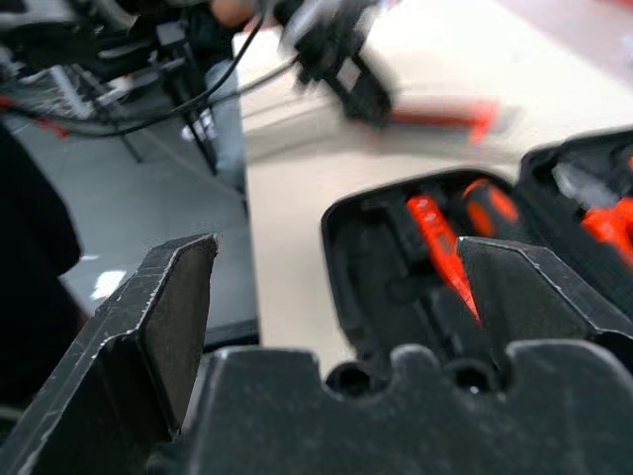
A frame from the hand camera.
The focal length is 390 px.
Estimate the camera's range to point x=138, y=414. Roughly 6.2 centimeters from the viewpoint.
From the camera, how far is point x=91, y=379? The camera is 5.4 centimeters from point x=91, y=379.
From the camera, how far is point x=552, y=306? 6.7 centimeters, roughly.
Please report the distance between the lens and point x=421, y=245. 25.1 centimeters or so.
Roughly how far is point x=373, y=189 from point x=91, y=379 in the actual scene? That's roughly 24.1 centimeters.
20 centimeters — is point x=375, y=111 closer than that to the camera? no
